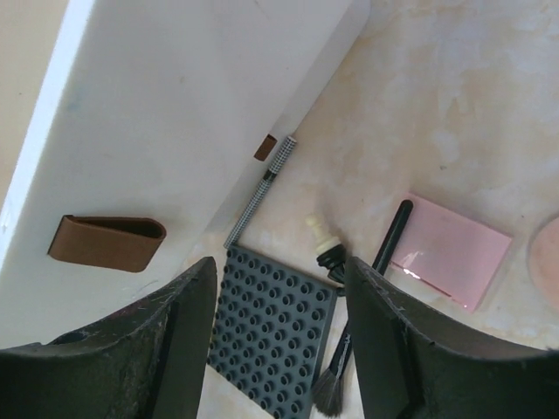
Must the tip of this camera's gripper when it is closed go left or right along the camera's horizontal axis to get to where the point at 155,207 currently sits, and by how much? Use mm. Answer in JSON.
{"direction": "left", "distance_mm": 49}

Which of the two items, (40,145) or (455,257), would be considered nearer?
(40,145)

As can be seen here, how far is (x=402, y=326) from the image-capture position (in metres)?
0.08

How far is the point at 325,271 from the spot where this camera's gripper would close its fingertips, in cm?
16.4

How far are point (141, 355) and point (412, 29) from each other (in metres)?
0.28

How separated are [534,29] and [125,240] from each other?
0.819ft

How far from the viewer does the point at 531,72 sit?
21.6 cm

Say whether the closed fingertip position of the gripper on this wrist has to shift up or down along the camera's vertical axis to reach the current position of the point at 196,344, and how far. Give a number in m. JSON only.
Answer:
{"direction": "down", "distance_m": 0.019}

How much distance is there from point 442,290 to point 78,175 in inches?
8.36

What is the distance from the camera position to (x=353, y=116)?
298mm

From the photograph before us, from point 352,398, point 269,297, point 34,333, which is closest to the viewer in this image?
point 34,333

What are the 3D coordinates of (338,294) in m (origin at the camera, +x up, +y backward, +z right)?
(-0.065, -0.286, 0.045)

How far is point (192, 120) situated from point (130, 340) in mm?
78

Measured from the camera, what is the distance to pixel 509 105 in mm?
223

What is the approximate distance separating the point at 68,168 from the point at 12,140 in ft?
0.47

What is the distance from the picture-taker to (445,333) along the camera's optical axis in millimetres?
77

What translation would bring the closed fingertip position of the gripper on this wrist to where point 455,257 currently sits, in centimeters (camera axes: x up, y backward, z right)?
(-0.9, -8.1, 10.8)

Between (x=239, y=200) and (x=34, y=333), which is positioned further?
(x=239, y=200)

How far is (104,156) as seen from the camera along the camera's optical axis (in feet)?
0.39

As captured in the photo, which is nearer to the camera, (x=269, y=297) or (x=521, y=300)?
(x=521, y=300)

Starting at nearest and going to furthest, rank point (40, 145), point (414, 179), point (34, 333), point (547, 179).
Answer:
1. point (40, 145)
2. point (34, 333)
3. point (547, 179)
4. point (414, 179)

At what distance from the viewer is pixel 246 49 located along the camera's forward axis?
12.0cm

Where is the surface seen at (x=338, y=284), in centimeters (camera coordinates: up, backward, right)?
(-5.9, -29.8, 4.7)

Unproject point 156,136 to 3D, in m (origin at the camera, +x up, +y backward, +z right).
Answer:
(0.024, -0.124, -0.040)

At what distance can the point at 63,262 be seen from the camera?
13.6cm

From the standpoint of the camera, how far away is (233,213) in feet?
1.25
